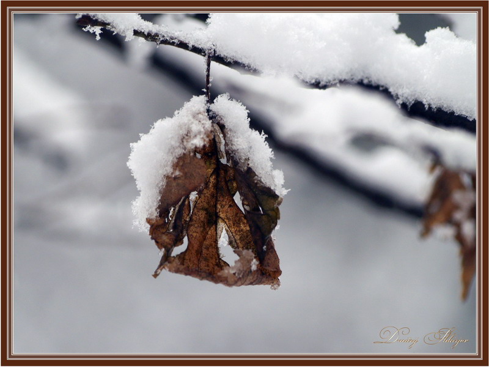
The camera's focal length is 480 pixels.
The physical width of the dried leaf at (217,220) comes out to 5 cm.
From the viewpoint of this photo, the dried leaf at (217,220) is 18 cm away.
